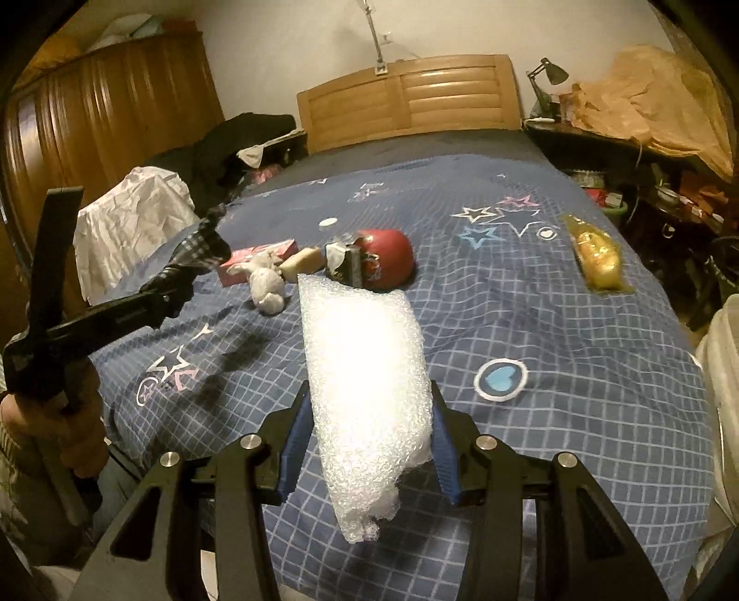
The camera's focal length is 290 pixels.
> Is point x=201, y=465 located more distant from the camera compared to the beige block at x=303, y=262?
no
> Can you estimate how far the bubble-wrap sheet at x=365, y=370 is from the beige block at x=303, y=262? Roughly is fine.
about 11 inches
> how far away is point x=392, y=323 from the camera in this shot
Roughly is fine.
about 5 inches
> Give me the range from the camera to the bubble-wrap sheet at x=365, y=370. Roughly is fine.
about 5 inches
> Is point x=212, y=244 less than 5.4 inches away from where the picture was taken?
no
